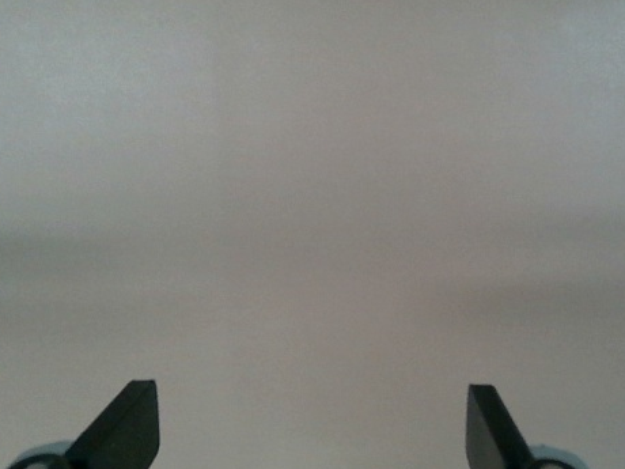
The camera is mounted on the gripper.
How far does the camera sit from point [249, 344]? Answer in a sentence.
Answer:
Point [249, 344] is at a depth of 60.5 cm.
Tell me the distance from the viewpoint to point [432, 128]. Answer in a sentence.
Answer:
Point [432, 128] is at a depth of 53.6 cm.
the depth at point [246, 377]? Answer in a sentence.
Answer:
The camera is separated from point [246, 377] by 61.4 cm.
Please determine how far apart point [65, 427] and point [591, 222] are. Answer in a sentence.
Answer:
The 3D distance between point [65, 427] and point [591, 222] comes to 64.2 cm.
